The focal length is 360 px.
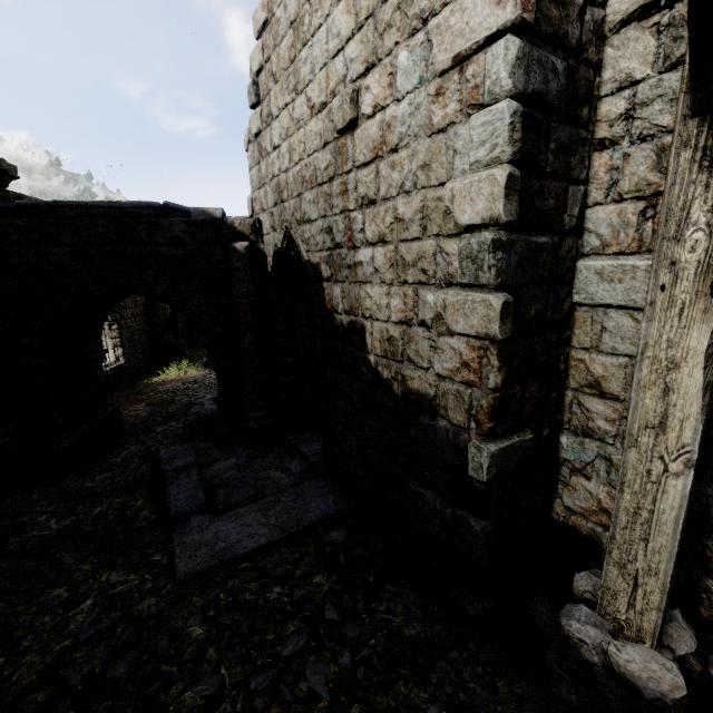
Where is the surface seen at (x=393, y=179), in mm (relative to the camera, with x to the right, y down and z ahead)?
(364, -1721, 3475)

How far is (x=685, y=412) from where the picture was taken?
168 centimetres

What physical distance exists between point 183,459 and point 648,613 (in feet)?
21.6

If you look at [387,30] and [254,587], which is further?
[254,587]

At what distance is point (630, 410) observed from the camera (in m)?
1.85

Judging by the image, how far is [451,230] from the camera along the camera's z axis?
9.51 feet

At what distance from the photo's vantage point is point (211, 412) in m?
9.17

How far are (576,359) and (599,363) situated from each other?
0.20 meters

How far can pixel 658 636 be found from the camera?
197 centimetres

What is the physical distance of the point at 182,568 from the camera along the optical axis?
13.4ft

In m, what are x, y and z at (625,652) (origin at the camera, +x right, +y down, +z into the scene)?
(1.49, 1.64, 1.97)

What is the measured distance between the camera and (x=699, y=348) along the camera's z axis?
1.61 m

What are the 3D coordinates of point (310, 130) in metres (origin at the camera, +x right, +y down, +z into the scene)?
(-0.61, -3.00, 4.73)

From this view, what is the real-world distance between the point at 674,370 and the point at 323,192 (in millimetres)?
4197

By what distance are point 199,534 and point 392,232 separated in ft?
14.4

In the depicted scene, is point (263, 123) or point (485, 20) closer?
point (485, 20)

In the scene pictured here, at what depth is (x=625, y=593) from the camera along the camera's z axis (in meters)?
2.01

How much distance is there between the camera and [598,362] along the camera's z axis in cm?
319

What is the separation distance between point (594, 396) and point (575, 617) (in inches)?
72.9

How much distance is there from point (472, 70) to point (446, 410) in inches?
105

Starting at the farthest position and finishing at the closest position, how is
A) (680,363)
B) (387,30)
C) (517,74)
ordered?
(387,30) → (517,74) → (680,363)

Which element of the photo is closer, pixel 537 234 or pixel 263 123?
pixel 537 234

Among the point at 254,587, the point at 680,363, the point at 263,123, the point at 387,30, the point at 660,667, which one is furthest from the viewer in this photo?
the point at 263,123
